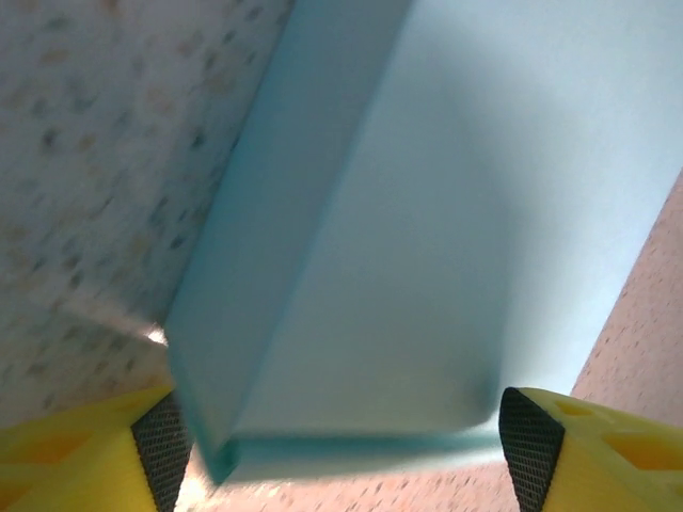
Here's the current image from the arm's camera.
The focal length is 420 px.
Measure the surface at [350, 293] to the surface at [367, 323], straight line. Answer in centimetres.
Answer:
approx. 0.7 centimetres
What margin of depth does the surface at [680, 185] have over the surface at [350, 293] in centimetres?
Answer:
approx. 15.6 centimetres
In the actual world, the surface at [360, 140] is how far from the surface at [89, 362] in centimetres?
Answer:
approx. 6.9 centimetres
Estimate the distance between the camera and the surface at [360, 140]. Answer in centimetres.
Answer:
approx. 6.2 centimetres
If you measured straight from the surface at [667, 463] to the surface at [504, 111] with a ruler, what would you get in centimetres?
Answer:
approx. 6.3 centimetres
In this picture, how far from the camera is the surface at [504, 111] in centimetres?
Answer:
approx. 7.5 centimetres
Compute the depth of the surface at [367, 323] in camera coordinates. Answer in centimetres.
Answer:
approx. 7.2 centimetres
Give the depth of the surface at [667, 463] relative to the camera. Answer in centimetres.
Answer:
approx. 6.4 centimetres
